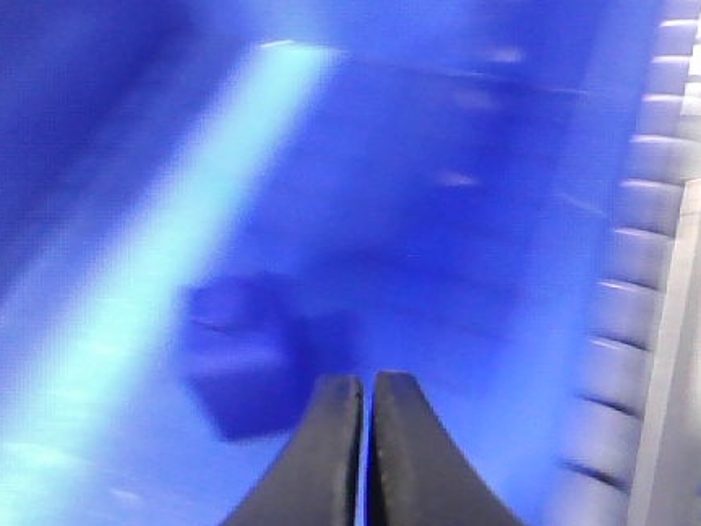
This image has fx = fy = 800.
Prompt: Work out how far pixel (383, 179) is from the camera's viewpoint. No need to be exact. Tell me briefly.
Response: 473 millimetres from the camera.

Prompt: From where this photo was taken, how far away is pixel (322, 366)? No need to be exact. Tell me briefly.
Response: Maybe 404 millimetres.

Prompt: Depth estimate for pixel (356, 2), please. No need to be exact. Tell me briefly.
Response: Somewhere near 498 millimetres.

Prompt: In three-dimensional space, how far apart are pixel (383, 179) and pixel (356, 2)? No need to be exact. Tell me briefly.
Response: Just about 117 millimetres.

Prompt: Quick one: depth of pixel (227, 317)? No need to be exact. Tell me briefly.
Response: Estimated at 331 millimetres.

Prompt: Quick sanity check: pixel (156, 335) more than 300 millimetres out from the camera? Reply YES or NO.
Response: YES

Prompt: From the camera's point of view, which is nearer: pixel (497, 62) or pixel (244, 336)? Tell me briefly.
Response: Pixel (244, 336) is closer to the camera.

